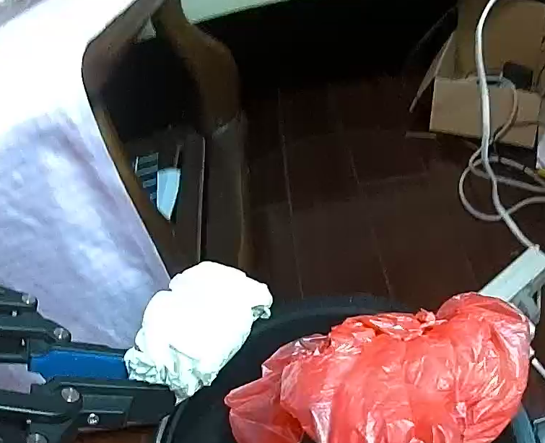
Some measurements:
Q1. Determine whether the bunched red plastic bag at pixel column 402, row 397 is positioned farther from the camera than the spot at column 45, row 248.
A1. No

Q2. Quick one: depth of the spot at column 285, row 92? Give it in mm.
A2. Estimated at 1020 millimeters.

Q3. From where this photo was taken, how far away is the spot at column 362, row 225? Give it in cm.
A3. The depth is 67.5 centimeters.

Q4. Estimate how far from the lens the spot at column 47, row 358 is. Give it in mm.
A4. About 156 millimeters.

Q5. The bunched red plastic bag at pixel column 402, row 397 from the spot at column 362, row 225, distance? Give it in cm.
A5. 59.5 centimeters or so.

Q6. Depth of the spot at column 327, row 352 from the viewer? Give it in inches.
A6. It's about 4.4 inches away.

